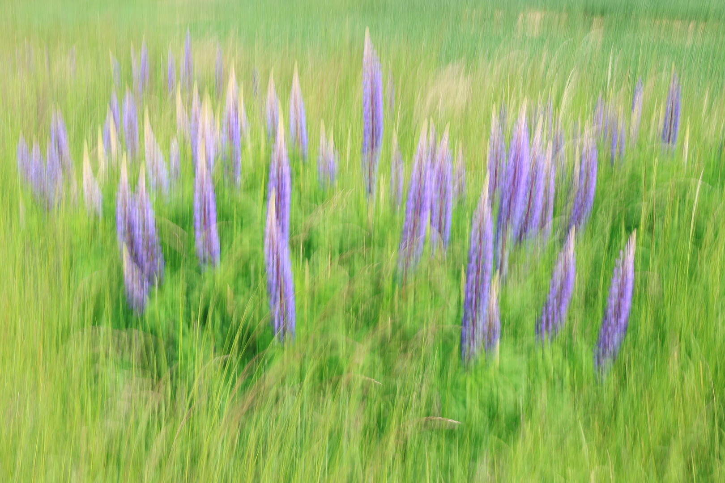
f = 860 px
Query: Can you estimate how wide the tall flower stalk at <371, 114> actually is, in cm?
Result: around 4.5cm
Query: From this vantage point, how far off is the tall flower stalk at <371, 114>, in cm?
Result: around 208.0cm
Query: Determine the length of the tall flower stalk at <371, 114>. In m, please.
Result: around 0.400m
